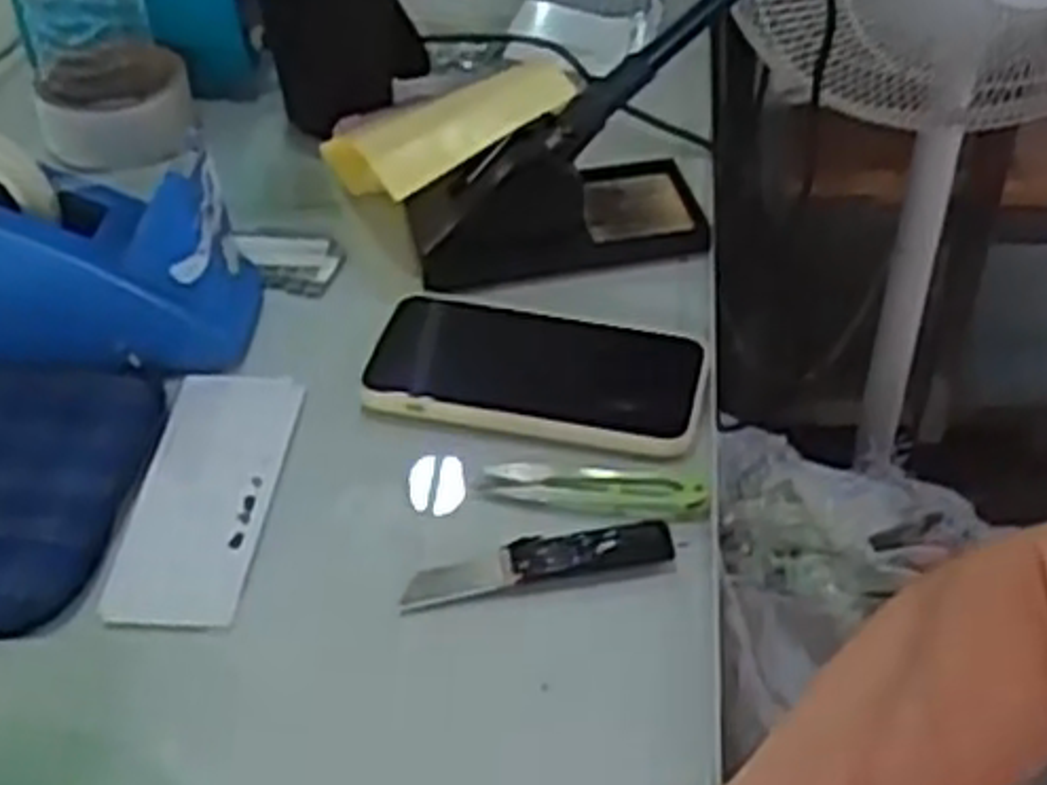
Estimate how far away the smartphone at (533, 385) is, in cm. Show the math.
Edge pixels: (374, 348), (701, 403)
Real span parallel to the image plane ≈ 15.9 cm
Span in the image = √((701 − 374)² + (403 − 348)²) = 332 px
Focal length ≈ 1360 px
Depth = focal length × real span ÷ span in the image = 1360 × 15.9 ÷ 332 = 65.1 cm
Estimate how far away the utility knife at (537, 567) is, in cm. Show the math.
Edge pixels: (406, 588), (673, 537)
Real span parallel to the image plane ≈ 11.5 cm
Span in the image = √((673 − 406)² + (588 − 537)²) = 272 px
Depth = focal length × real span ÷ span in the image = 1360 × 11.5 ÷ 272 = 57.5 cm
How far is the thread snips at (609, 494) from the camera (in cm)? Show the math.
Edge pixels: (479, 482), (710, 498)
Real span parallel to the image plane ≈ 10.4 cm
Span in the image = √((710 − 479)² + (498 − 482)²) = 232 px
Depth = focal length × real span ÷ span in the image = 1360 × 10.4 ÷ 232 = 61.0 cm
